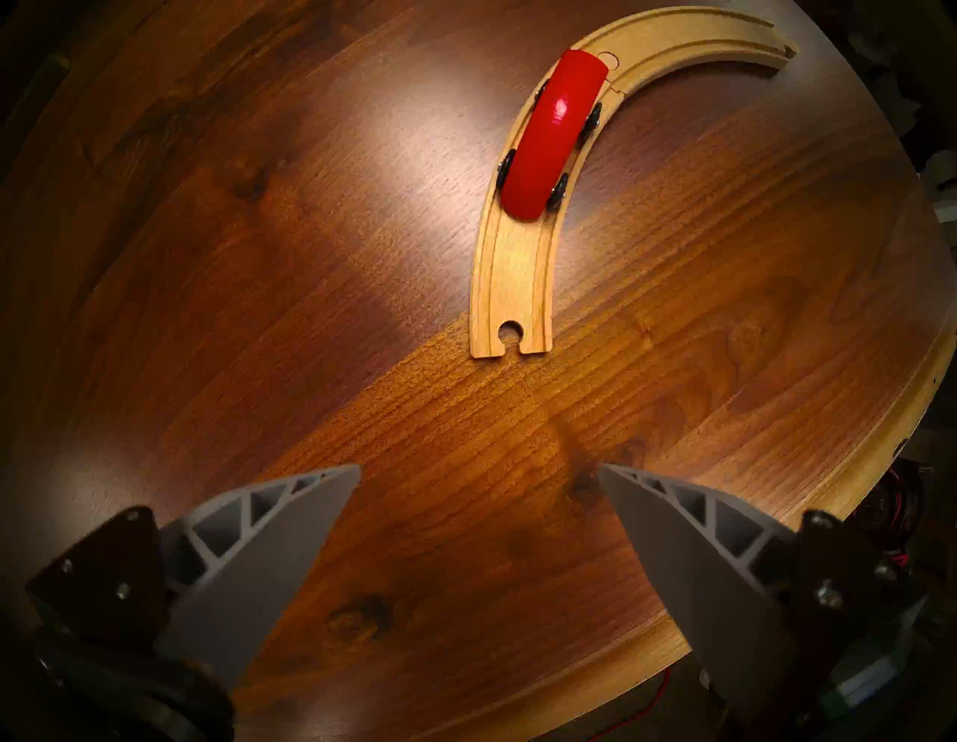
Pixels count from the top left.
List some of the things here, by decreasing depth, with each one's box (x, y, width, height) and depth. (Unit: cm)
1. red toy car: [496, 50, 112, 170], 15.7 cm
2. wooden toy train track: [470, 6, 327, 352], 15.0 cm

